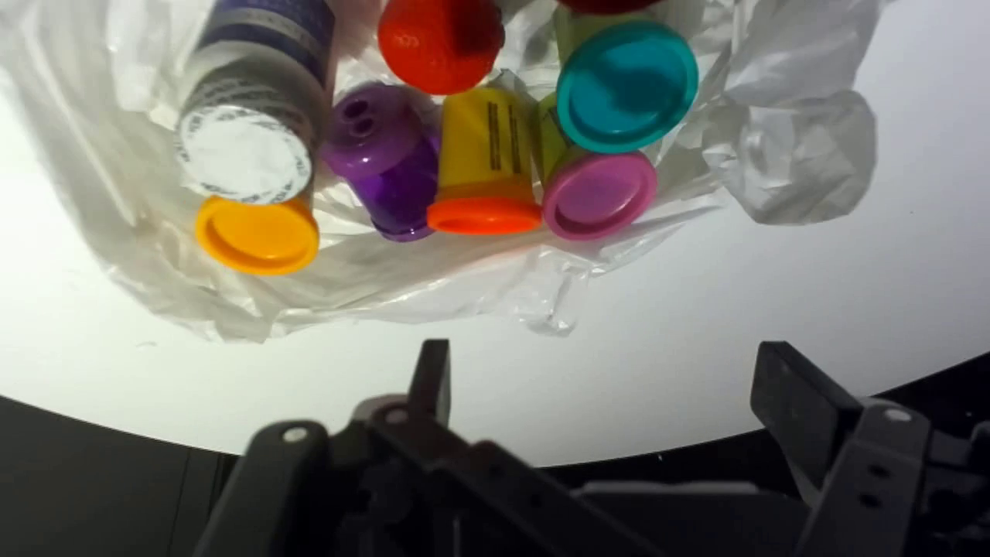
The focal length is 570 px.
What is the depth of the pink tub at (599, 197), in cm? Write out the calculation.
Physical size ≈ 5.2 cm
Opposite edges: (537, 153), (637, 218)
Apparent size = sqrt((637 - 537)^2 + (218 - 153)^2) = 119 px
Depth = focal length * physical size / apparent size = 570 * 5.2 / 119 = 24.9 cm
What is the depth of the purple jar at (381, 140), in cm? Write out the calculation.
Physical size ≈ 6.7 cm
Opposite edges: (377, 229), (384, 83)
Apparent size = sqrt((384 - 377)^2 + (229 - 83)^2) = 146 px
Depth = focal length * physical size / apparent size = 570 * 6.7 / 146 = 26.2 cm
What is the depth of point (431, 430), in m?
0.11
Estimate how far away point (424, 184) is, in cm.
25.7
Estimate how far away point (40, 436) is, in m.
1.79
